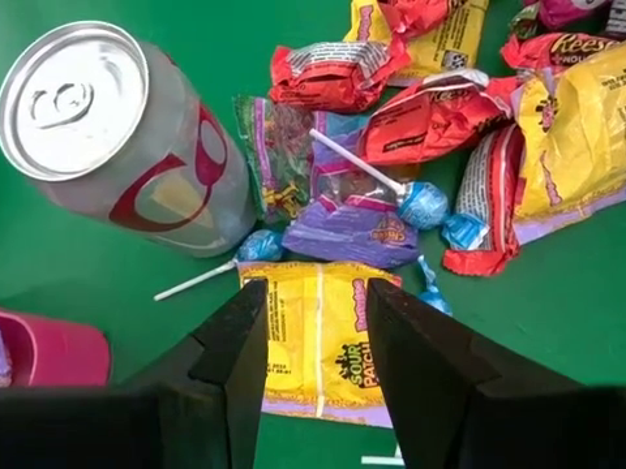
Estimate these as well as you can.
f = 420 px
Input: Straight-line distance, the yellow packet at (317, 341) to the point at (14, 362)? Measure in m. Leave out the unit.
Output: 0.177
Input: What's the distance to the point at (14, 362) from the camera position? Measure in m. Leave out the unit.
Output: 0.228
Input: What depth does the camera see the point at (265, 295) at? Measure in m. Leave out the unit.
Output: 0.096
